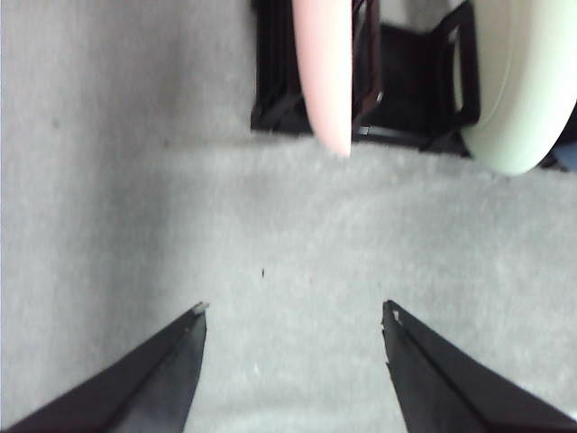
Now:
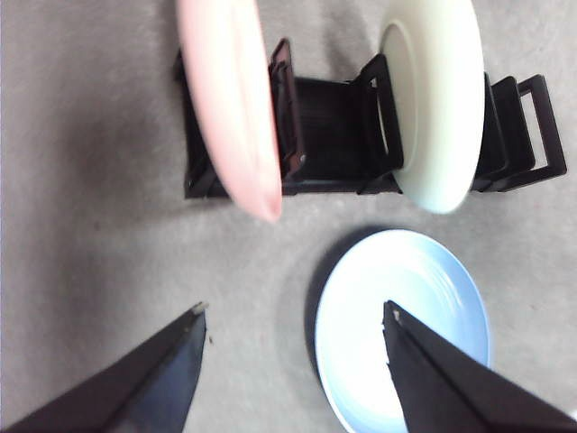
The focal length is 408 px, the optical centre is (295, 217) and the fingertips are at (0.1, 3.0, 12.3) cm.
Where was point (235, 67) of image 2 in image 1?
out of view
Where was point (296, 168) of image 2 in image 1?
[368, 109]
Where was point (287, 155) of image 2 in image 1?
[358, 97]
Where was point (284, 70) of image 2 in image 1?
[368, 4]
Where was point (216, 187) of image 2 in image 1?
[284, 121]
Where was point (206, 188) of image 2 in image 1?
[273, 121]
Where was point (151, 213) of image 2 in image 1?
[218, 139]
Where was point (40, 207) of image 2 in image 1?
[113, 116]
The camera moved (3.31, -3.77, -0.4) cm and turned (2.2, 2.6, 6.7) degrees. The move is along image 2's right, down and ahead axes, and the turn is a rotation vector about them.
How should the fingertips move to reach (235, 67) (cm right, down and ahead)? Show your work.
Match in image 1: out of view, so can't triangulate
Depth ≈ 21.3 cm
Right of the camera = (x - centre x) × depth / focal length = (235 - 295) × 21.3 / 408 = -3.1 cm
Down from the camera = (y - centre y) × depth / focal length = (67 - 217) × 21.3 / 408 = -7.8 cm
Offset = (right, down, depth) - fingertips = (-3.1, -7.8, 21.3) - (0.1, 3.0, 12.3) = (-3.2, -10.8, 9.0) cm
Between the fingers? no
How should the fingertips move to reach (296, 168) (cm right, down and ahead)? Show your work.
Match in image 1: (368, 109)
Lens distortion: small
With the camera's turn undone = (368, 109) rotated by (-2.2, -2.6, -6.7) degrees = (337, 120)
Shift in y = 120 - 168 = -48 px
Pixels from centre = 120 - 217 = -97 px
Depth = (focal length × move down - pixels from centre × move ahead) / shift = (408 × (-3.77) - (-97) × (-0.4)) / (-48) = (-1538.16 - 38.8) / (-48) = -1576.96 / (-48) = 32.9 cm
Right of the camera = (x - centre x) × depth / focal length = (296 - 295) × 32.9 / 408 = 0.1 cm
Down from the camera = (y - centre y) × depth / focal length = (168 - 217) × 32.9 / 408 = -4.0 cm
Offset = (right, down, depth) - fingertips = (0.1, -4.0, 32.9) - (0.1, 3.0, 12.3) = (0.0, -7.0, 20.6) cm
Between the fingers? no
